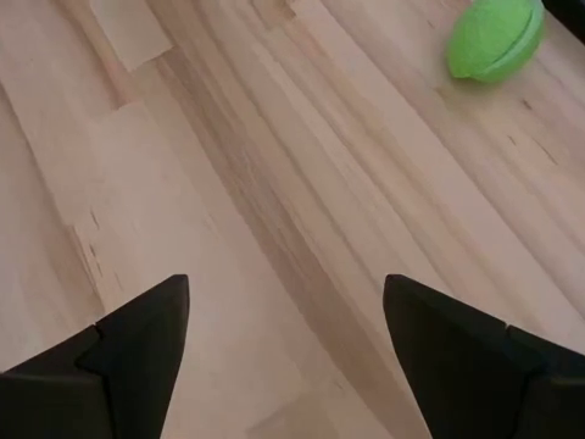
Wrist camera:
How far left/right, up/down and in/out from the fingertips is the light green ball (centimetres)? Just the number. Count right and up and forward as positive.
+14.4, +8.3, +18.2
